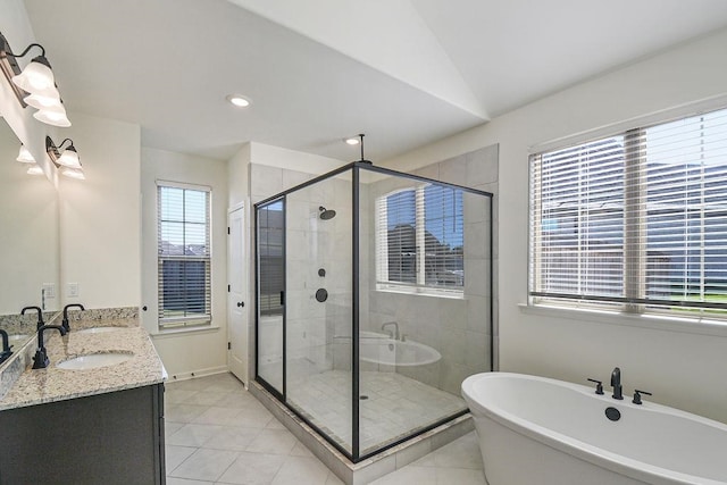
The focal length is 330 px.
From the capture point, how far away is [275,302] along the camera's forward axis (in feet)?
10.9

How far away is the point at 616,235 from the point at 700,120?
77 cm

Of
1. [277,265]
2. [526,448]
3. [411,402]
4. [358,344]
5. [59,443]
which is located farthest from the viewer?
[277,265]

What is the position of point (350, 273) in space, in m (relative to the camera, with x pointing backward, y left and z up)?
(-2.39, 0.10, -0.22)

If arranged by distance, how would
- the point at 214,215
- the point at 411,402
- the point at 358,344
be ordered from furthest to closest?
the point at 214,215
the point at 411,402
the point at 358,344

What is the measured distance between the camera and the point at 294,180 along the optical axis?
12.5 ft

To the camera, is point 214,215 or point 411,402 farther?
point 214,215

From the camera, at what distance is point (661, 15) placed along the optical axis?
1.83 m

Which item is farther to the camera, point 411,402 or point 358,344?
point 411,402

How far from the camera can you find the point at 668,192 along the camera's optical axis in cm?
202

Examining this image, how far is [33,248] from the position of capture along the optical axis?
190cm

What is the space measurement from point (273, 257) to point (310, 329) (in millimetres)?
850

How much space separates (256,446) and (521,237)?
8.83 feet

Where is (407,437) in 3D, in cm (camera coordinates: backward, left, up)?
(-241, -32, -144)

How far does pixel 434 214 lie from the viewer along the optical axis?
113 inches

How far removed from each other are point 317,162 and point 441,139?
149 centimetres

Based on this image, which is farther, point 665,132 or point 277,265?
point 277,265

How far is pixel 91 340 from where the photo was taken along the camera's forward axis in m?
2.23

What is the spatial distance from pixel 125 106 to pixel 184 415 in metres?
2.71

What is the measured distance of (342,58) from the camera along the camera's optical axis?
1.98 metres

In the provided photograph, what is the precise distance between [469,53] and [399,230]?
4.66 ft

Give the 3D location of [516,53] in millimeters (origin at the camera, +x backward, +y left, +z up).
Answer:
(-2307, -1075, 1326)

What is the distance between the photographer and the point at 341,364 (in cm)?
256
